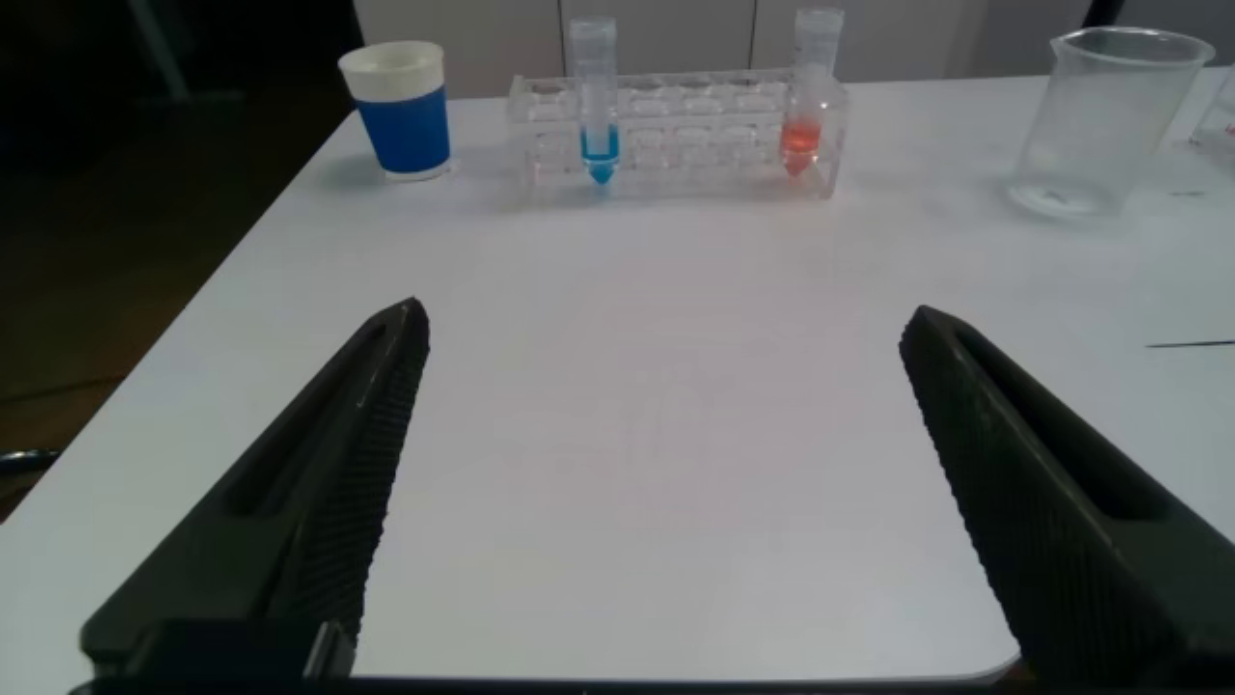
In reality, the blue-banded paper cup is 61 millimeters wide.
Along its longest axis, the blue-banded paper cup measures 105 millimeters.
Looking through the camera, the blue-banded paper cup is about 443 millimeters away.
